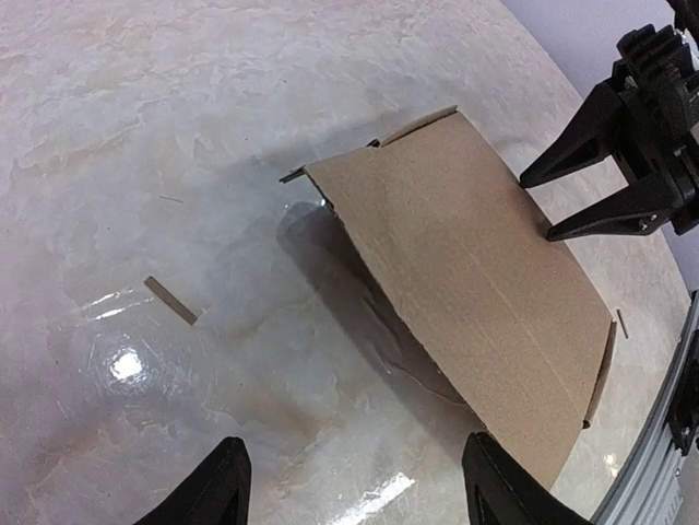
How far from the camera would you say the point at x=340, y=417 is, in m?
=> Approximately 0.18 m.
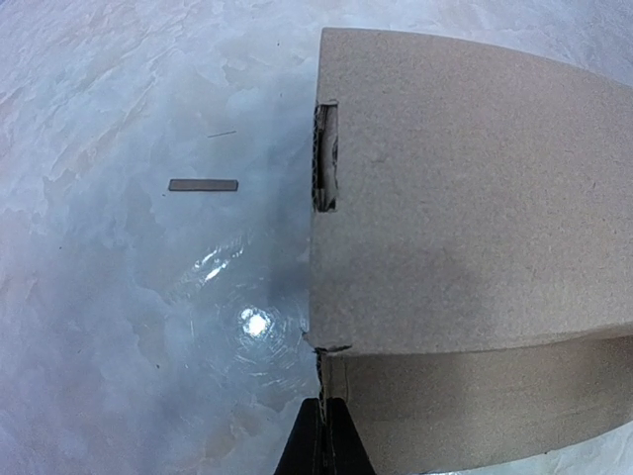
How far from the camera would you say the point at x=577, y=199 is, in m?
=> Approximately 0.09 m.
